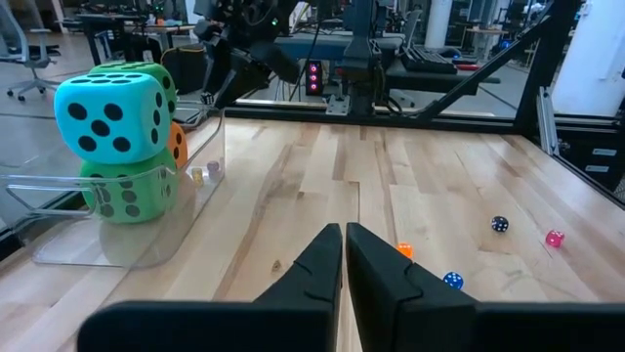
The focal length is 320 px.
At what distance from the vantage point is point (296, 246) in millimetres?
350

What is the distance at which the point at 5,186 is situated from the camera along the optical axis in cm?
25.6

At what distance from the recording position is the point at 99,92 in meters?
0.285

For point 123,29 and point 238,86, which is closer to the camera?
point 238,86

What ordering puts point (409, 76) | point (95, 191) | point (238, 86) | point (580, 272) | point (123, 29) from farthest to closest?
point (123, 29) → point (409, 76) → point (238, 86) → point (580, 272) → point (95, 191)

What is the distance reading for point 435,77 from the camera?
3.367 feet

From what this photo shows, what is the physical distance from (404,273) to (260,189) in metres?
0.406

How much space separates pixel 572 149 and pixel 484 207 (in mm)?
446

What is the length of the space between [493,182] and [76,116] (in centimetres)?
54.9

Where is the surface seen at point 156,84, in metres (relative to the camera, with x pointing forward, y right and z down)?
(0.335, -0.169, -0.101)

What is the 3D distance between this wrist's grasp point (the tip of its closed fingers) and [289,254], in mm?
239

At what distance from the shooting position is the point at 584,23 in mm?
3201

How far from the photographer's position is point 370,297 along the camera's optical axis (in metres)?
0.077

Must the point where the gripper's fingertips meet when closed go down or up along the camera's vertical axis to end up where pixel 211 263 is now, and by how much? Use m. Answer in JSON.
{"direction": "down", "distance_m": 0.067}

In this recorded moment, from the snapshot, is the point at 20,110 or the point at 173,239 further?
the point at 20,110

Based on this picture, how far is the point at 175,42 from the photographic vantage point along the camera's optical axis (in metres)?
4.920

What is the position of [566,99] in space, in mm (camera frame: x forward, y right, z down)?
(3448, 2775, -881)

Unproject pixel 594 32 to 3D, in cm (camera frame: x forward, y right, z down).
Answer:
(316.9, 282.1, -147.9)

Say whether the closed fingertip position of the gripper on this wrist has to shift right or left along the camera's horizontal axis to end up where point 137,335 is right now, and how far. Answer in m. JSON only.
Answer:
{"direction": "left", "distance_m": 0.030}

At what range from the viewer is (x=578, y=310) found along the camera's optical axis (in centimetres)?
3.5

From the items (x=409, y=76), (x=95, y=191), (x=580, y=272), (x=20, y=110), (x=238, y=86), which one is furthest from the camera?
(x=20, y=110)

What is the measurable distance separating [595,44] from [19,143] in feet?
18.406

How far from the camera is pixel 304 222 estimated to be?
1.286ft

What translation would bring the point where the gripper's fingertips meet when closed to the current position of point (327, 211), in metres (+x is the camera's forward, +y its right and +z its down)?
(0.304, 0.006, 0.023)

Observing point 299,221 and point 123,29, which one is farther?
point 123,29

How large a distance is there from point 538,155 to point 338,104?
436mm

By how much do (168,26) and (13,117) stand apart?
87.29 inches
